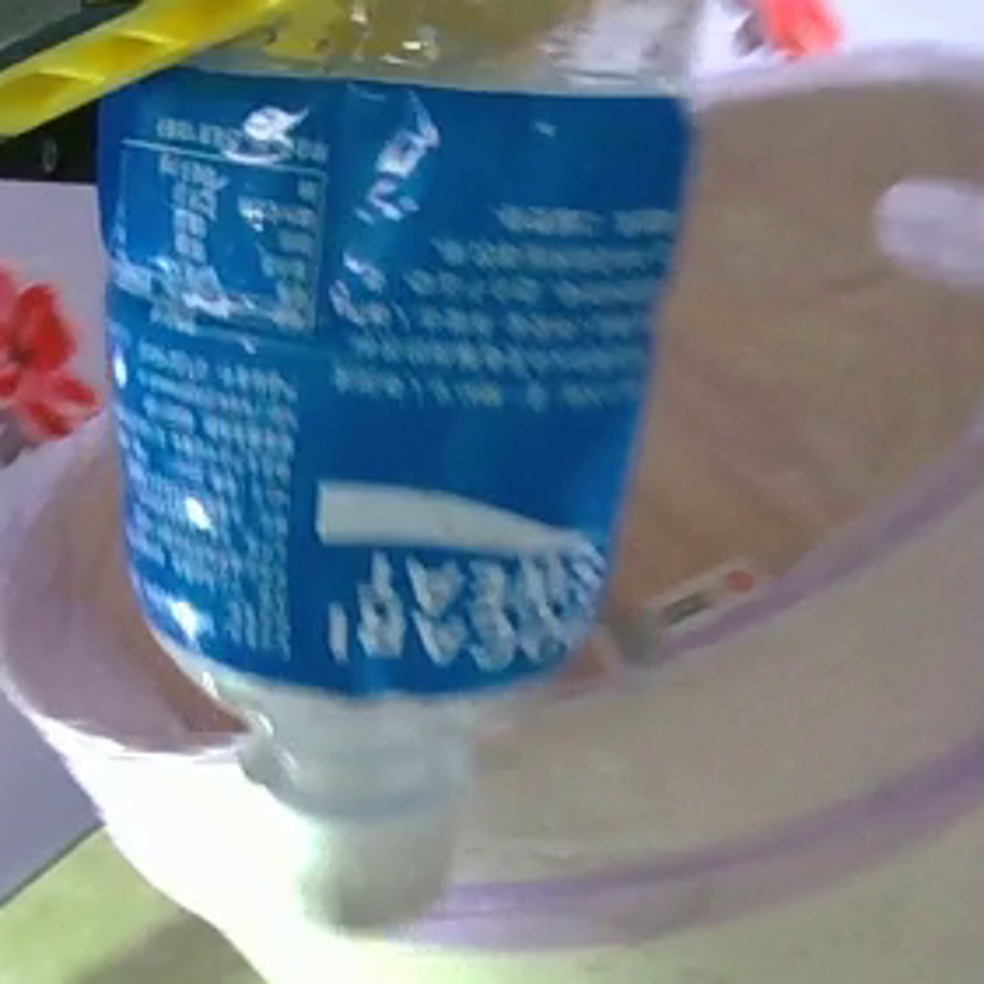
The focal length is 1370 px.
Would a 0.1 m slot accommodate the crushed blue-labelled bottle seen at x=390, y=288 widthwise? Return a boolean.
true
